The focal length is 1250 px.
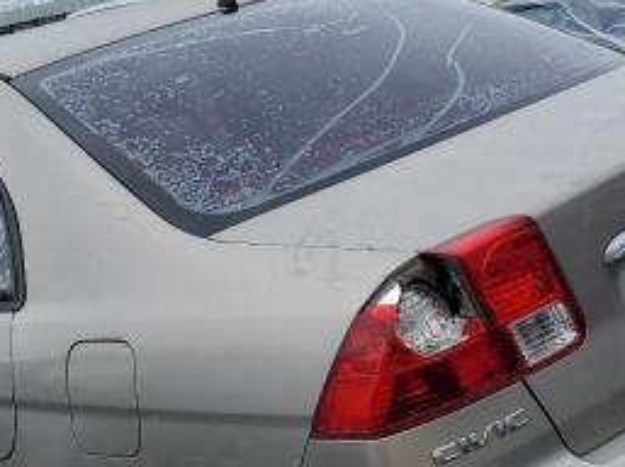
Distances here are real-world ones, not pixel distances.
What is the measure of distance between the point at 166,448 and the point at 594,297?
771 mm

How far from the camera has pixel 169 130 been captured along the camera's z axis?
2581mm

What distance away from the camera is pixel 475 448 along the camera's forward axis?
1912 mm

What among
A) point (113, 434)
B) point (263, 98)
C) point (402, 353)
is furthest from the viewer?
point (263, 98)

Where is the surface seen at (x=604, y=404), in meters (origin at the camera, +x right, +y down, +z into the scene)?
(0.48, 0.28, 2.05)

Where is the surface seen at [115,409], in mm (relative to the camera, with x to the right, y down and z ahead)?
(-355, 317, 2235)

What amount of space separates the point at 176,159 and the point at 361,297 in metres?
0.69

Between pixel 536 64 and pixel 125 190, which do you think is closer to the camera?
pixel 125 190

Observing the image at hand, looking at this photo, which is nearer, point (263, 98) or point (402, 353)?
point (402, 353)

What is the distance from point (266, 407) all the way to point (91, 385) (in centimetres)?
44

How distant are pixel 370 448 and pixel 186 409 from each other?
379mm

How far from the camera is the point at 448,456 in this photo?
6.23 ft

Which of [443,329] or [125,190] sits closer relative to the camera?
[443,329]

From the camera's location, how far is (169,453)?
2137mm

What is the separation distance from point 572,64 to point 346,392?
134cm

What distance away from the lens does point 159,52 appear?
2.93 m

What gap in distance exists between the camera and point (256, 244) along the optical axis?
217 cm

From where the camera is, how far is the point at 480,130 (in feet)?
8.25

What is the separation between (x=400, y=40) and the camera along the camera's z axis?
3003 millimetres

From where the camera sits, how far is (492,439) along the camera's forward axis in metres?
1.93

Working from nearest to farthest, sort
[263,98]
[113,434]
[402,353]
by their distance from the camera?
1. [402,353]
2. [113,434]
3. [263,98]

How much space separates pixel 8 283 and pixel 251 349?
73 centimetres

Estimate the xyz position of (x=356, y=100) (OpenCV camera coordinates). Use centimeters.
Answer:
(9, -28, 269)
